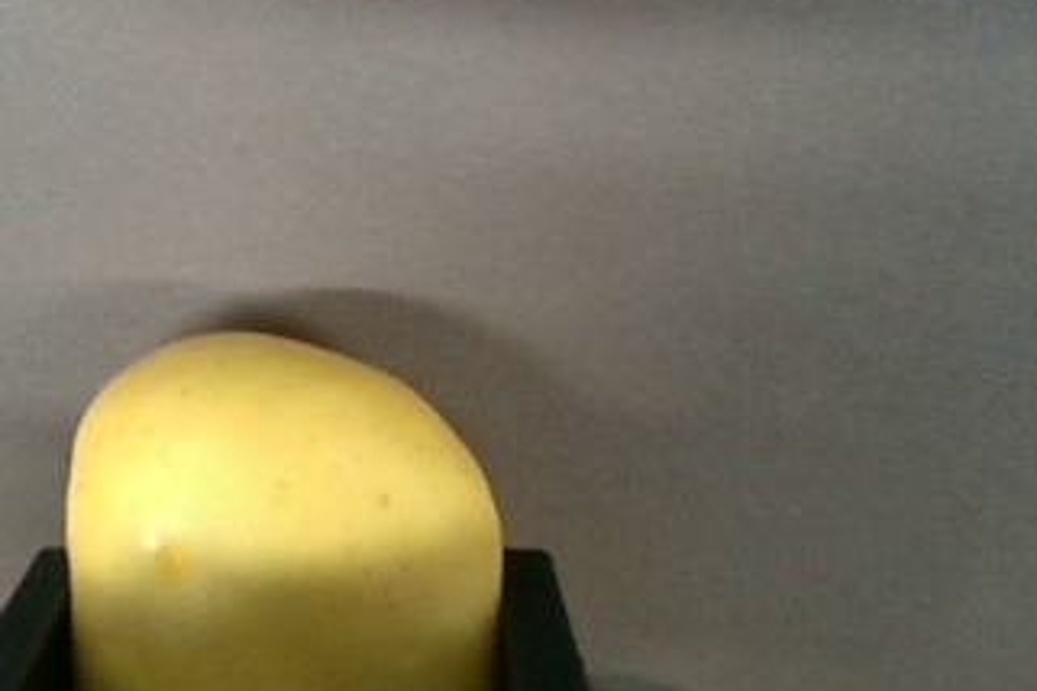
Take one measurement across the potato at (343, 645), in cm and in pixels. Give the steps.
True size ≈ 4.7 cm
Endpoints: (72, 645), (495, 645)
Size in pixels = 495 - 72 = 423 px
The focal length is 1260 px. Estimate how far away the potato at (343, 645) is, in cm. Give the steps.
Distance = focal length * true size / size in pixels = 1260 * 4.7 / 423 = 14.0 cm
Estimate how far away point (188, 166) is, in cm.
15.1
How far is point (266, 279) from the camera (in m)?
0.154
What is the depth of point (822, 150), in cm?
14.4
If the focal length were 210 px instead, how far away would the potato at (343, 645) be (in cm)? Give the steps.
Distance = focal length * true size / size in pixels = 210 * 4.7 / 423 = 2.3 cm
